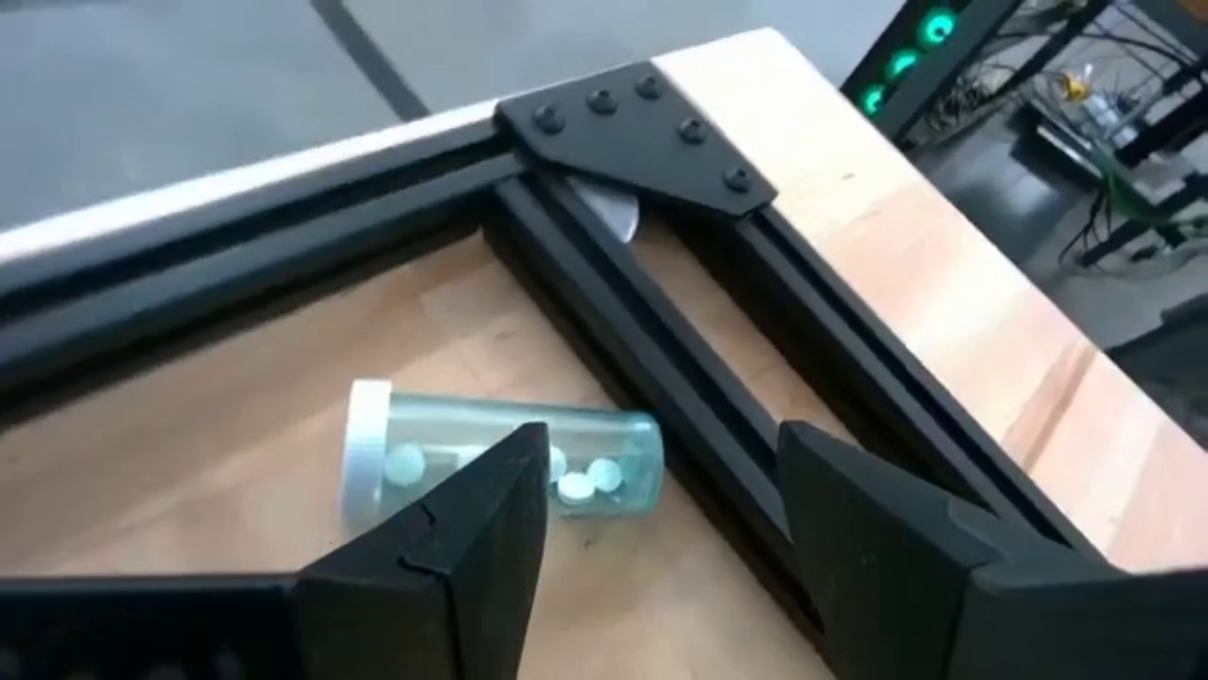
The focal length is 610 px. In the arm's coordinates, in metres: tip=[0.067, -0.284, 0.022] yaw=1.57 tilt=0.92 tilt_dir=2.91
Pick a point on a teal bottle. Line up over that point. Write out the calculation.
Teal bottle: pixel (604, 459)
Where the gripper would land: (630, 485)
Error right in the picture ≈ -0.006 m
Error up in the picture ≈ 0.004 m
Picture right, in the arm's axes = (cos(yaw), sin(yaw)) = (cos(1.57), sin(1.57)) = (0.001, 1.000)
Picture up, in the arm's axes = (-sin(yaw), cos(yaw)) = (-1.000, 0.001)
Move = error right × picture right + error up × picture up = -0.006 × (0.001, 1.000) + 0.004 × (-1.000, 0.001) = (-0.004, -0.006) m
Goal = tip + move = (0.067, -0.284) + (-0.004, -0.006) = (0.063, -0.290) m
Distance to move = √((-0.004)² + (-0.006)²) = 0.007 m
Lined up before the move (within 0.02 m)? 0.007 < 0.02, so yes
